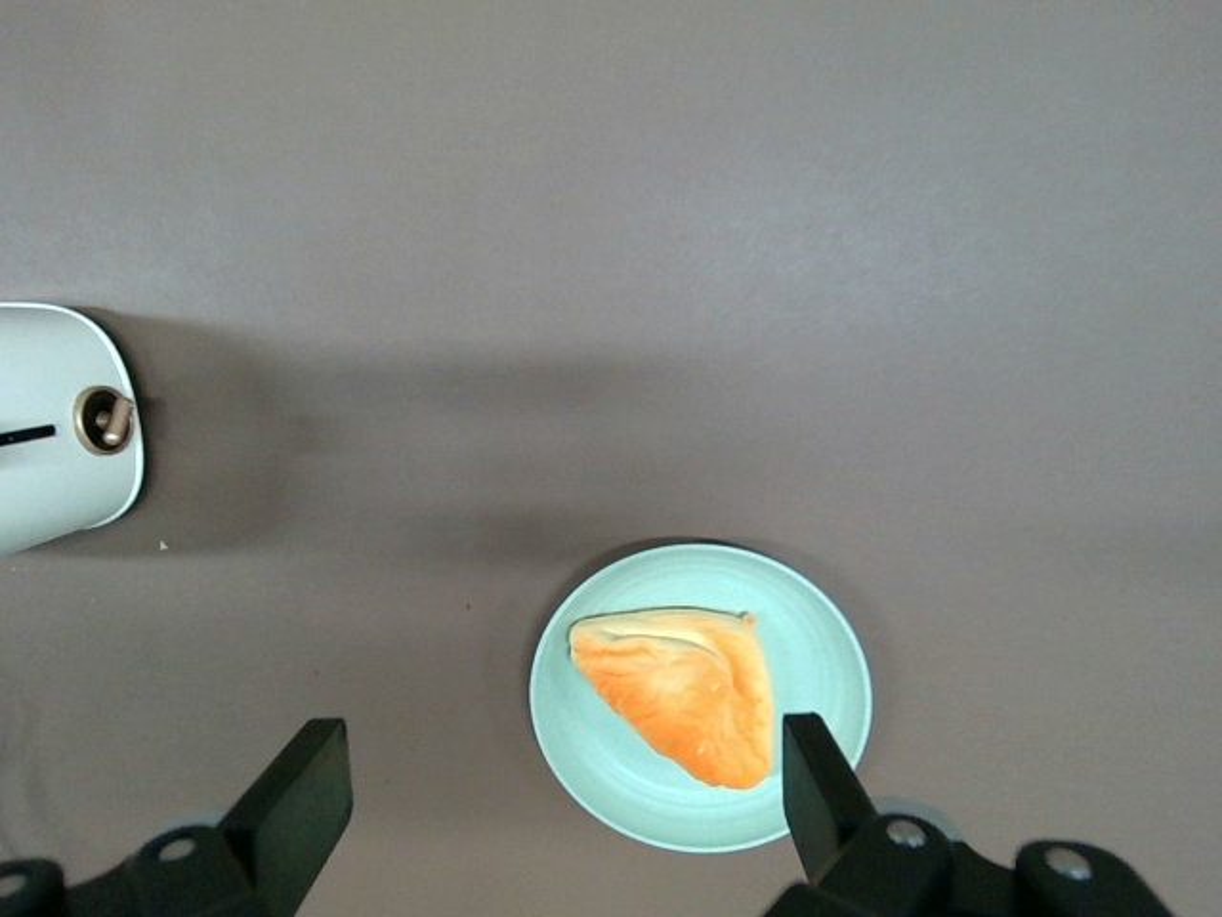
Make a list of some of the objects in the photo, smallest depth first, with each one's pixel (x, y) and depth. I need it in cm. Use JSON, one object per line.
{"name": "bread pastry", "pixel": [694, 682], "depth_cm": 40.8}
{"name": "light blue plate", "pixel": [816, 660], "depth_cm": 43.5}

